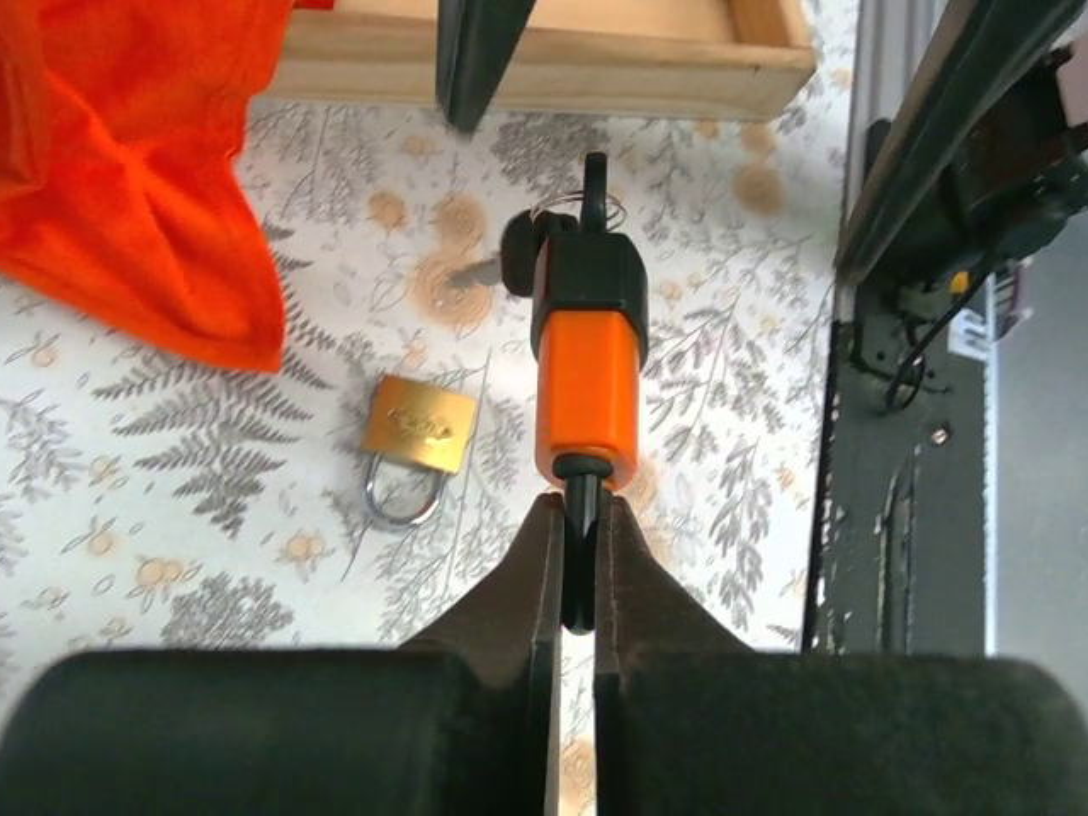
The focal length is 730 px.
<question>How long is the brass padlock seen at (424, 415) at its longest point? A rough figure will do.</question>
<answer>0.07 metres.</answer>
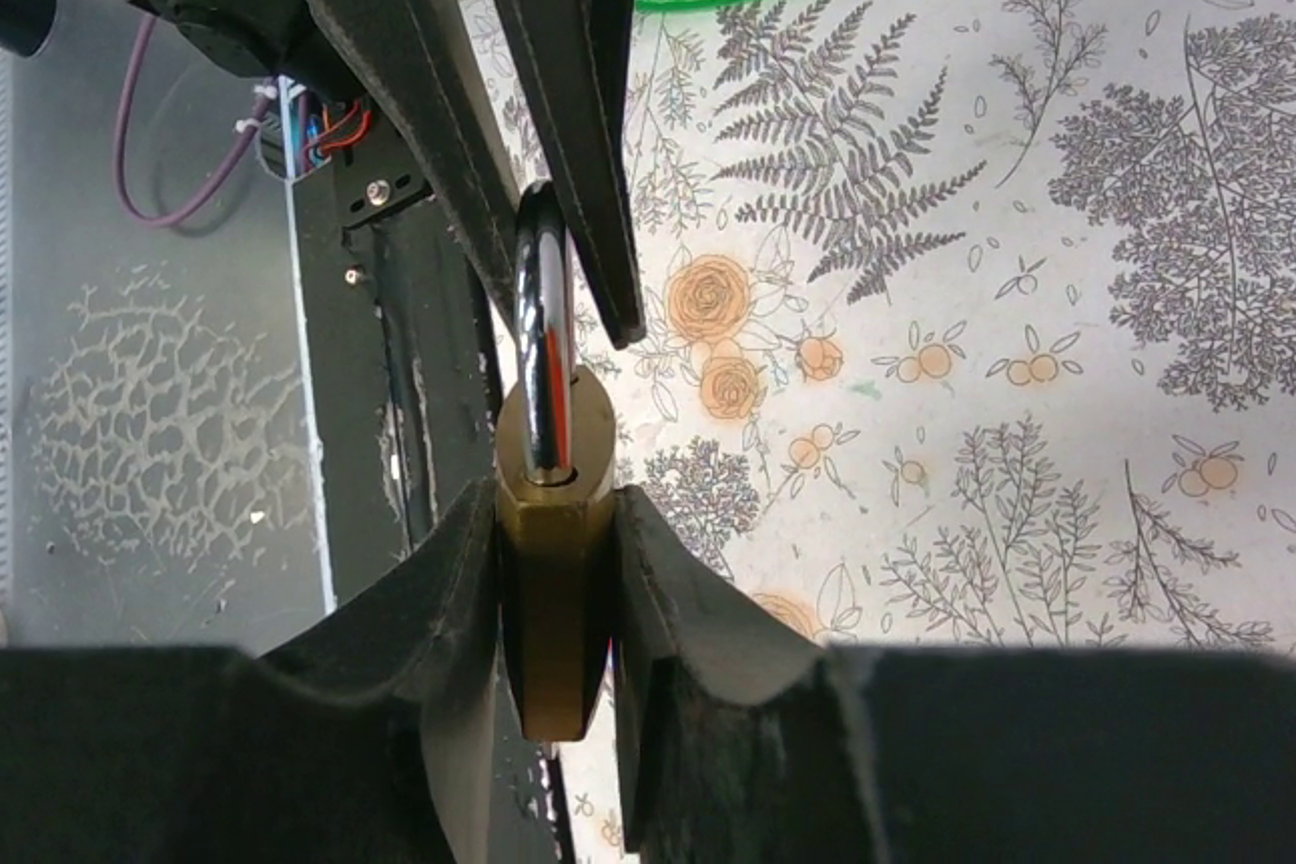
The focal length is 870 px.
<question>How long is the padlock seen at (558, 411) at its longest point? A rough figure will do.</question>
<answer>0.07 metres.</answer>
